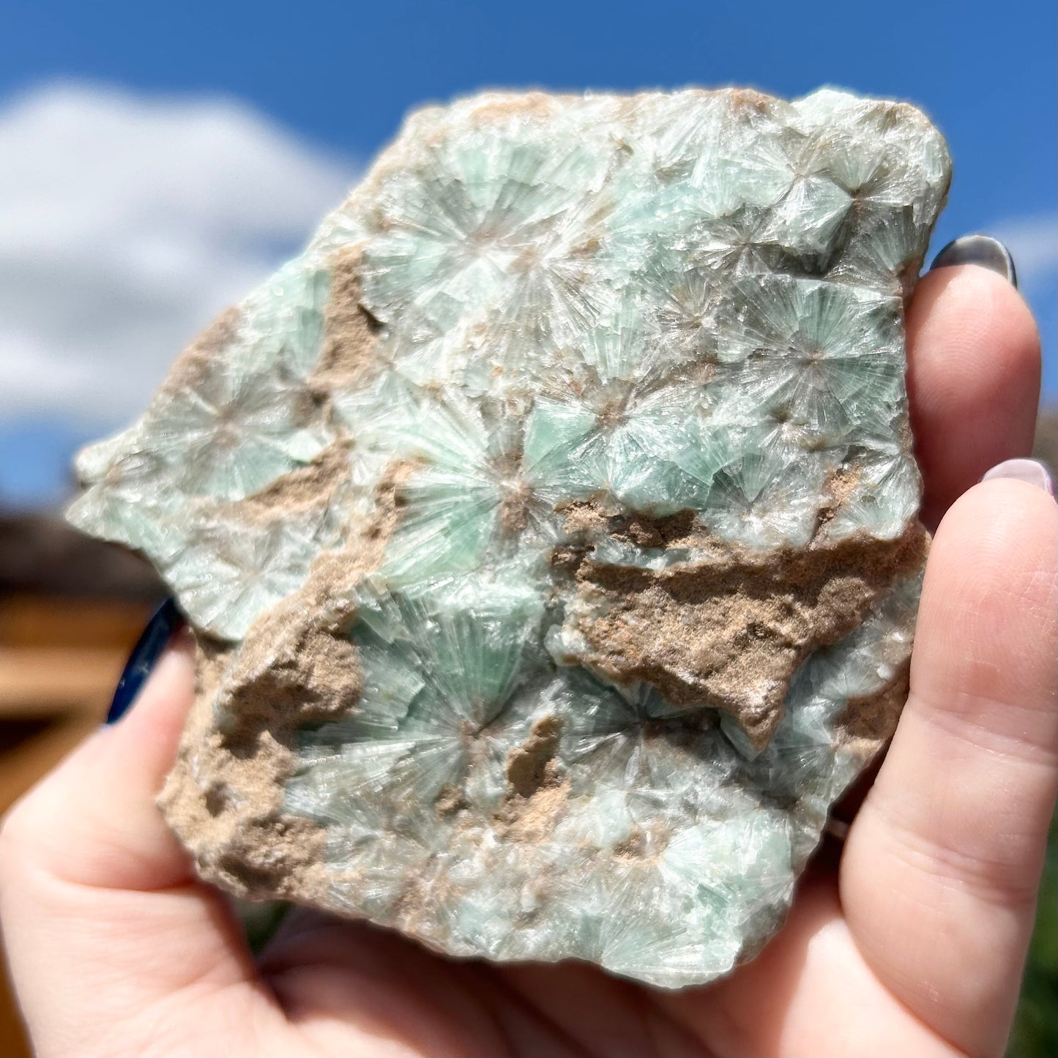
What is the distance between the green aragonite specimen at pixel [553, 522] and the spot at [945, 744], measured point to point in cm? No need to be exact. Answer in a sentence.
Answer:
The green aragonite specimen at pixel [553, 522] and the spot at [945, 744] are 4 cm apart.
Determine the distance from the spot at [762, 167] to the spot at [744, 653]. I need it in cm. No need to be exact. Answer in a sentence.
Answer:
The 3D distance between the spot at [762, 167] and the spot at [744, 653] comes to 5 cm.
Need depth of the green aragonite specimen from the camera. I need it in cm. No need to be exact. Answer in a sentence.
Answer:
Looking through the camera, the green aragonite specimen is about 14 cm away.
